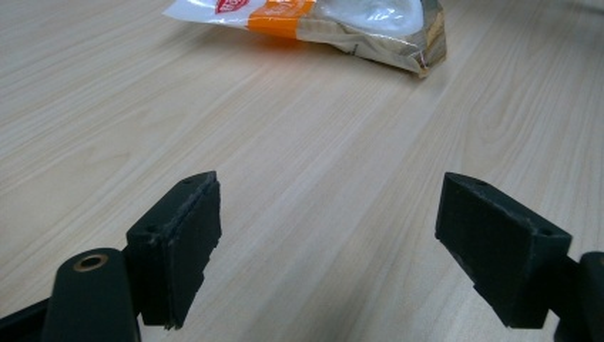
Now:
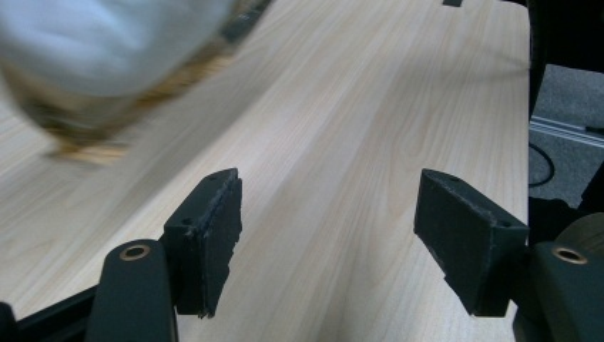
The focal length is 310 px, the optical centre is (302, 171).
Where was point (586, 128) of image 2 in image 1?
out of view
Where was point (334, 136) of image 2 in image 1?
[408, 97]
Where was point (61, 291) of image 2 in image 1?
[137, 200]
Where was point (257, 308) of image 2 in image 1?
[323, 246]
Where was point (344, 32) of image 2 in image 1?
out of view
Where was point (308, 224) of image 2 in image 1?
[378, 177]
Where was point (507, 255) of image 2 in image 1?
on the gripper
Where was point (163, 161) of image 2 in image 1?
[234, 97]
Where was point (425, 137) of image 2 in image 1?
[505, 112]
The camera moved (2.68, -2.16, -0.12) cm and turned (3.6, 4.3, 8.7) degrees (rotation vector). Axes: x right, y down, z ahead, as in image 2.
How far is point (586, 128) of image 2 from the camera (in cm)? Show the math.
Match in image 1: out of view, so can't triangulate
Depth ≈ 103.3 cm
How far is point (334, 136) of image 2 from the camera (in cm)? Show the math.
Match in image 1: (408, 97)
Lens distortion: small
Without the rotation = (408, 97) rotated by (-3.6, -4.3, -8.7) degrees = (371, 106)
Shift in x = 371 - 334 = 37 px
Pixels from centre = 371 - 302 = 69 px
Depth = (focal length * move right - pixels from centre * move ahead) / shift = (310 * 2.68 - 69 * (-0.12)) / 37 = (830.8 - (-8.28)) / 37 = 839.08 / 37 = 22.7 cm
